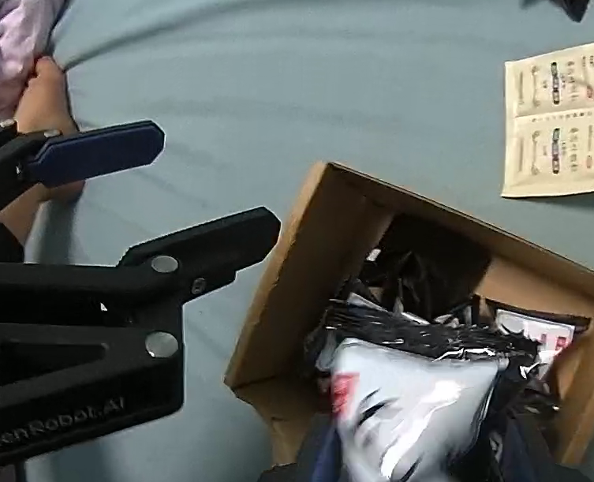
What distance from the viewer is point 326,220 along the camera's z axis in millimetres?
264

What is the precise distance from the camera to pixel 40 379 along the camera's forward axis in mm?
85

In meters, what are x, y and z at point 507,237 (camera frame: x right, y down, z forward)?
(0.097, -0.003, 0.212)

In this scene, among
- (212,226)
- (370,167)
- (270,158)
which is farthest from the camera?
(270,158)

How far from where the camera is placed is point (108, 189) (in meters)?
0.434

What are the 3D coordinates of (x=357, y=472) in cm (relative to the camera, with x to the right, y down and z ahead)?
(1.2, 5.4, 10.5)

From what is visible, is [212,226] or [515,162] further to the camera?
[515,162]

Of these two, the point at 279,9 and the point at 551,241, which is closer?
the point at 551,241

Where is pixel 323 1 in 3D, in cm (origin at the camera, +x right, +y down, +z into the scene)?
(1.1, -18.5, 34.9)

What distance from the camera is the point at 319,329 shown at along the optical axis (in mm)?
279

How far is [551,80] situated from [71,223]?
0.438m

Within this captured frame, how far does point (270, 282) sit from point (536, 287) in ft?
0.480

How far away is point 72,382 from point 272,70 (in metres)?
0.315

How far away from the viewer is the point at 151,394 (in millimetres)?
96

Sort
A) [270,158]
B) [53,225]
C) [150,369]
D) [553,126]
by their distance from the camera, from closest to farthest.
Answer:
[150,369] < [553,126] < [270,158] < [53,225]

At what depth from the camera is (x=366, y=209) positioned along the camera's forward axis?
291 millimetres

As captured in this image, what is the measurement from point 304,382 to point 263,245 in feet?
0.518

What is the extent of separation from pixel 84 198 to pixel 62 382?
410 mm

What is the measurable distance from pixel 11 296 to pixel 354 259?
225 mm

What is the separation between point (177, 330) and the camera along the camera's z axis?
0.105 m

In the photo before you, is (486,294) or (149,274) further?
(486,294)

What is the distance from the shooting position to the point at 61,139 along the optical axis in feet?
0.551

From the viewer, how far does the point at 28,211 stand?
17.22 inches
